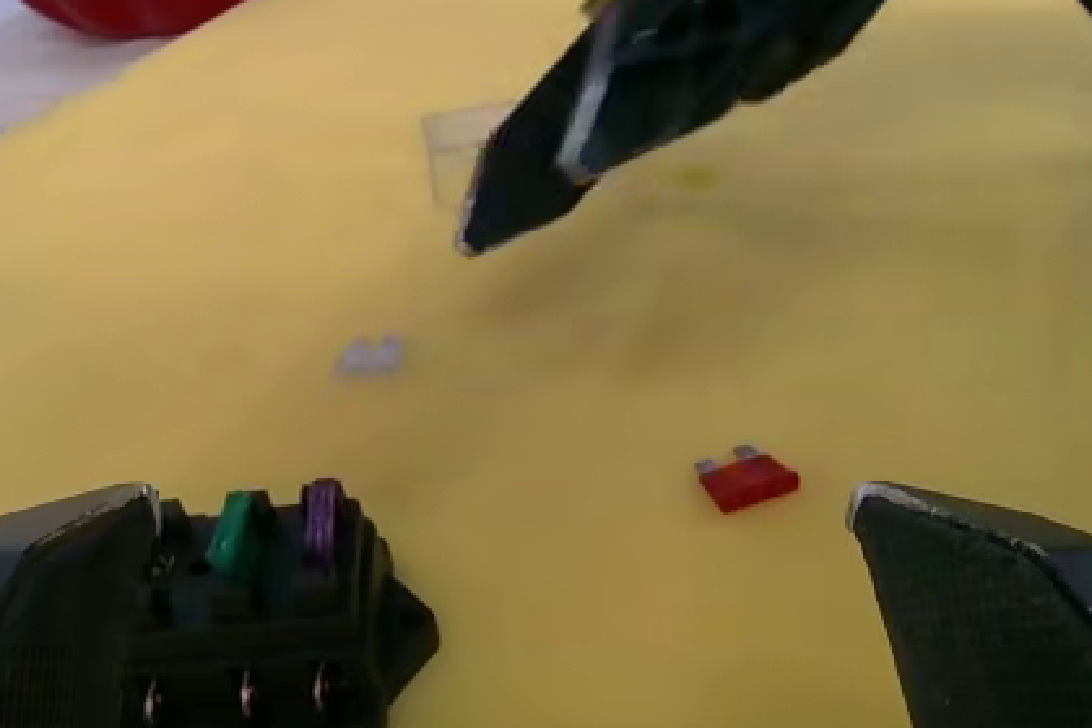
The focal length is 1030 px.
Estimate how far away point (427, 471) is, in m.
0.243
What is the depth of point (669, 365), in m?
0.261
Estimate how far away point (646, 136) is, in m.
0.224
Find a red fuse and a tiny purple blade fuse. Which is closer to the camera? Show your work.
Red fuse: at (757, 477), depth: about 21.8 cm
Tiny purple blade fuse: at (323, 497), depth: about 19.1 cm
Comparison: 19.1 < 21.8
Answer: tiny purple blade fuse
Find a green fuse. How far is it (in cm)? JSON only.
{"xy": [237, 542], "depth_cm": 18.5}
